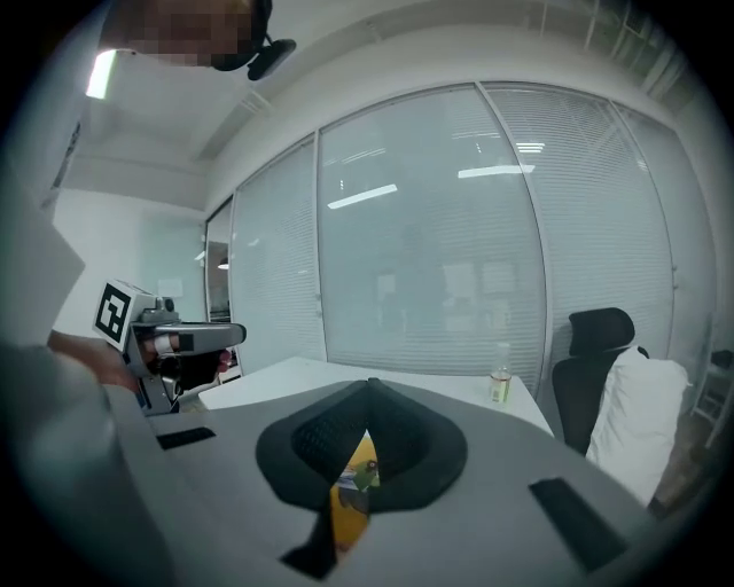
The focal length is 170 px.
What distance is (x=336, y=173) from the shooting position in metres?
0.87

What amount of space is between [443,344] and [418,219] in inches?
21.86

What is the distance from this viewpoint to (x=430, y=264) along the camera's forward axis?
2.316 ft

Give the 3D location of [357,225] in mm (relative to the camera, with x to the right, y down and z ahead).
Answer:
(-57, -340, 832)

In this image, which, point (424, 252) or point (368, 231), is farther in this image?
point (368, 231)

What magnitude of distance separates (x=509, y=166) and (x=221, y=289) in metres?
2.54

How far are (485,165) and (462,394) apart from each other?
0.94 metres

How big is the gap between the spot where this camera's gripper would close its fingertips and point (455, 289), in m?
0.67

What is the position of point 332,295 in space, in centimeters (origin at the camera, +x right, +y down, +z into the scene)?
(-19.2, 1.2, 89.3)

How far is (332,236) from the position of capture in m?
0.89

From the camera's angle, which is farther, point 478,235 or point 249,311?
point 249,311

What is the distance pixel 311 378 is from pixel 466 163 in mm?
1201

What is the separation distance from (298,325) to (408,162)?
41.80 inches

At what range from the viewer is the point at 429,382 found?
24.48 inches

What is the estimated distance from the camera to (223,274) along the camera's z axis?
1.54m

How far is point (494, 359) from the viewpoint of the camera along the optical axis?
0.60 m

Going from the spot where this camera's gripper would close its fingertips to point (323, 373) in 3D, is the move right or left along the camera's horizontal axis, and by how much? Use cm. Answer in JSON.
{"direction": "left", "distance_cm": 20.7}

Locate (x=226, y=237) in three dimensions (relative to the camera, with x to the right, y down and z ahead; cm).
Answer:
(-143.5, -55.8, 141.7)

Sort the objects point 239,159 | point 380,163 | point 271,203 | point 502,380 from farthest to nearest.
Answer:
point 239,159
point 271,203
point 380,163
point 502,380

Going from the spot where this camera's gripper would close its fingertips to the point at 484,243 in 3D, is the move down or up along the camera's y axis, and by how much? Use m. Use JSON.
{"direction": "up", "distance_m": 0.253}

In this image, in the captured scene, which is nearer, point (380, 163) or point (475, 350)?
point (475, 350)

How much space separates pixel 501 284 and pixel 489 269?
7.9cm

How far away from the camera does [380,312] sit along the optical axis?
79.9cm

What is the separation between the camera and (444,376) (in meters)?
0.65

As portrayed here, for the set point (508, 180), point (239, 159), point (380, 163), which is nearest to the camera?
point (508, 180)

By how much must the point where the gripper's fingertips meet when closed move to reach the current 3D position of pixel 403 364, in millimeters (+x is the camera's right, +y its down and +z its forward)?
(165, 273, 647)

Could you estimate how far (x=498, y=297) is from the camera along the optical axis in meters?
0.60
